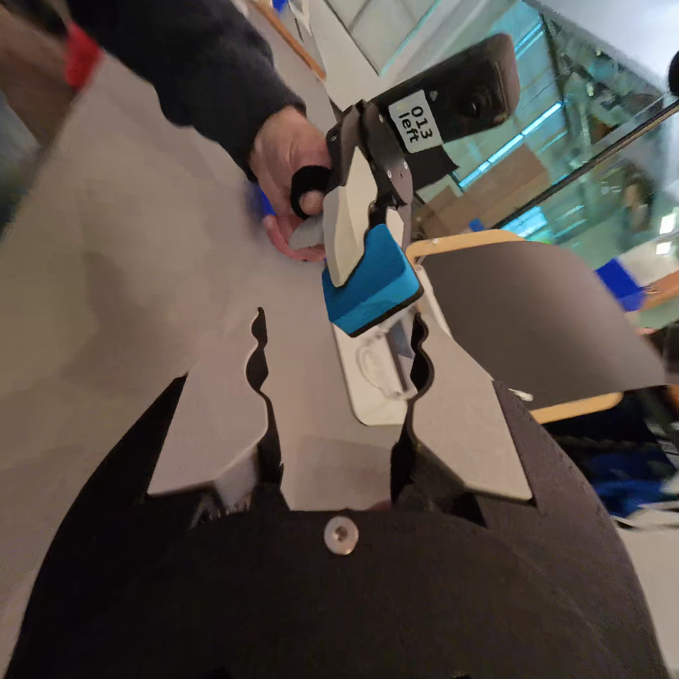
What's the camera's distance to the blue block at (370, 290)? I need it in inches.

5.7 inches

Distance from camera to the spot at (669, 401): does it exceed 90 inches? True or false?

false

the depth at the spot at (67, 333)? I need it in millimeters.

244 millimeters

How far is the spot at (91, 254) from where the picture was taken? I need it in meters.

0.288 meters

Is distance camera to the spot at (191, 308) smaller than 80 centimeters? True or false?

true

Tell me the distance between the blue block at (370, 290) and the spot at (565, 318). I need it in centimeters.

45.4 centimeters

